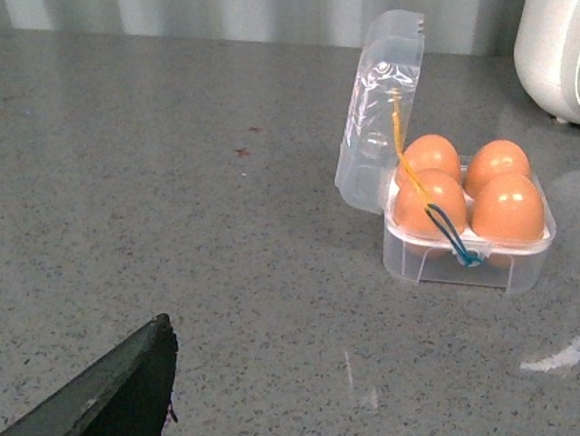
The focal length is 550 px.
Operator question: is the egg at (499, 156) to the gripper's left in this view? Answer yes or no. no
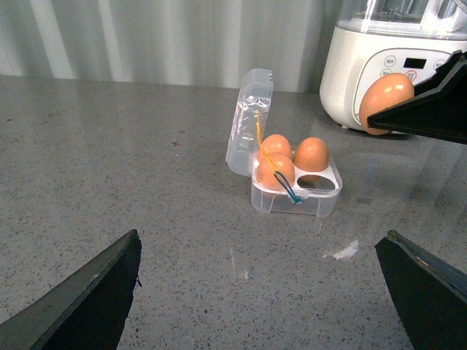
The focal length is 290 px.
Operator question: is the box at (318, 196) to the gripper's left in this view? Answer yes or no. no
